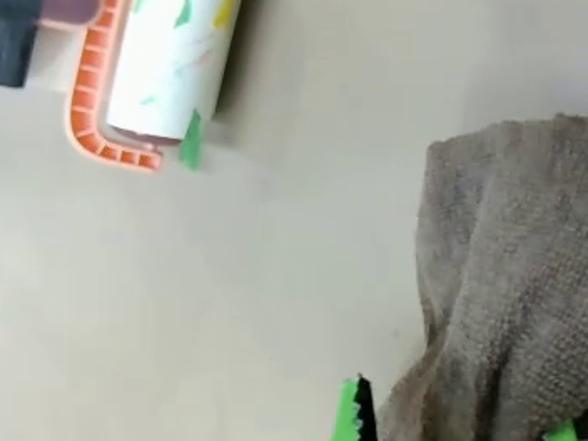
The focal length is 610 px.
> Can you measure the surface at (109, 27) to the surface at (406, 363)?
0.184 m
> Estimate the distance from the camera to the surface at (406, 363).
0.235 m
> Can you tell how far the surface at (508, 239) is from the camera?
0.132 m
> Tell me the distance from the viewpoint to the surface at (109, 27).
0.240 m
> Tell me how far into the scene the surface at (525, 323) sits, measured from the camera.
0.122 m
> What's the depth to the surface at (94, 129)?
0.249 m
> Checking: how far is the surface at (91, 196) from my camera right now?
0.358 m
> Depth of the surface at (101, 207) from the viewer?
0.352 m
